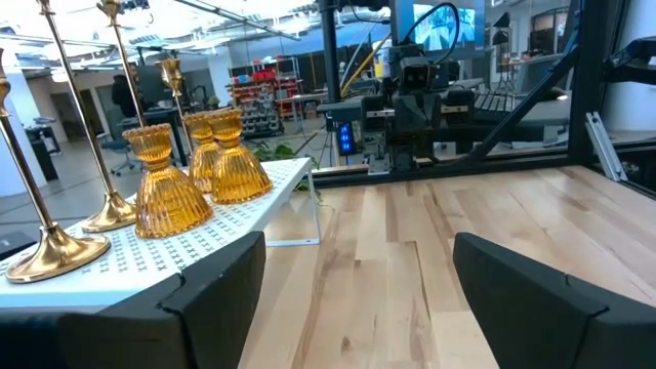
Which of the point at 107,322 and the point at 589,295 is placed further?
the point at 589,295

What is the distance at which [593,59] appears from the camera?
623mm

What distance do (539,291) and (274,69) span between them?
3931 mm

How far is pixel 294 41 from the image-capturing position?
3644 mm

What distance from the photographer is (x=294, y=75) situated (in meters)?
3.744

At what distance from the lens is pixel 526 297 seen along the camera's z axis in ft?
0.239

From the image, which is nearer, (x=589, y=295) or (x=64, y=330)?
(x=64, y=330)

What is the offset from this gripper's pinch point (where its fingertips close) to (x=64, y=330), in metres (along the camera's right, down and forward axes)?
(-0.038, -0.004, -0.075)

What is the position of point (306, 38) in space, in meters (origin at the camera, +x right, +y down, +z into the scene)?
(-0.264, -1.646, 3.638)

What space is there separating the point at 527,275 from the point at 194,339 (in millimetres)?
71

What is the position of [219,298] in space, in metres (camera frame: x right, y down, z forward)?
(-0.024, 0.024, 0.072)

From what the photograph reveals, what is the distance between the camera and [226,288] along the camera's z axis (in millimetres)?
75

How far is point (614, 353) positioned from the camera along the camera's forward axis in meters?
0.053

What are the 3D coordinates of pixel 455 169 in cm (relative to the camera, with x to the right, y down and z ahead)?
(27.5, -4.1, 73.2)

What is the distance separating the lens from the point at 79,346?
0.036 metres

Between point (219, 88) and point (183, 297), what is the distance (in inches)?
157.08

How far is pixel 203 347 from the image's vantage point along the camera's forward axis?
2.55 inches

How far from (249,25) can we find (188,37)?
0.662 m

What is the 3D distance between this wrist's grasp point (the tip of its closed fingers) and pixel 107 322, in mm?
79

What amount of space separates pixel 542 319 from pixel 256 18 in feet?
13.159

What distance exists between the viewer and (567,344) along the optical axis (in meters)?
0.062

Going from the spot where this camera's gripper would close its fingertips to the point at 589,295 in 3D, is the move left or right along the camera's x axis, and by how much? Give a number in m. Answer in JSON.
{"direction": "right", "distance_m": 0.040}

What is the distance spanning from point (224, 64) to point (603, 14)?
11.923 ft
